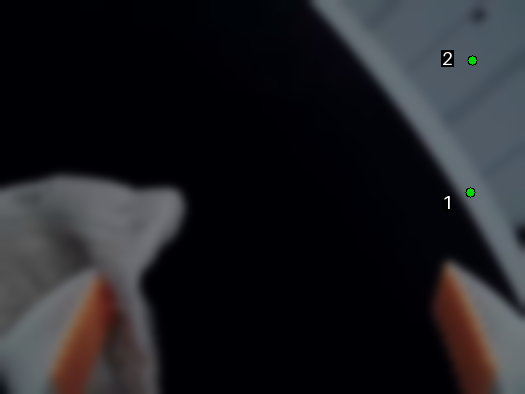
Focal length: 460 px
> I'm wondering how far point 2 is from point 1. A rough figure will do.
2.8 m.
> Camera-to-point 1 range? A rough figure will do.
0.7 m.
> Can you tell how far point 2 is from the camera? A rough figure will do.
3.0 m.
